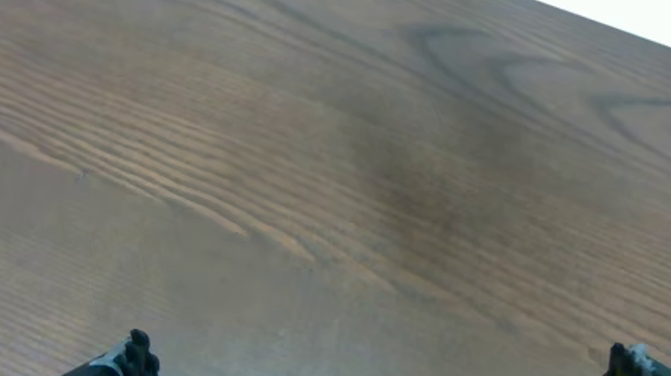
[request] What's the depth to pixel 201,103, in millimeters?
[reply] 477 millimeters.
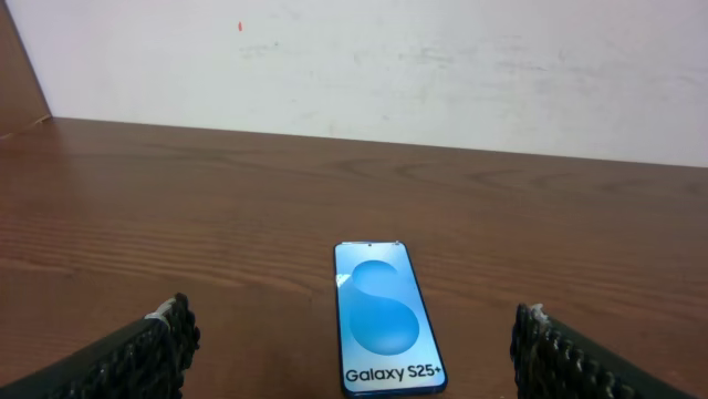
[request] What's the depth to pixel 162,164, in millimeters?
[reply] 505 millimeters.
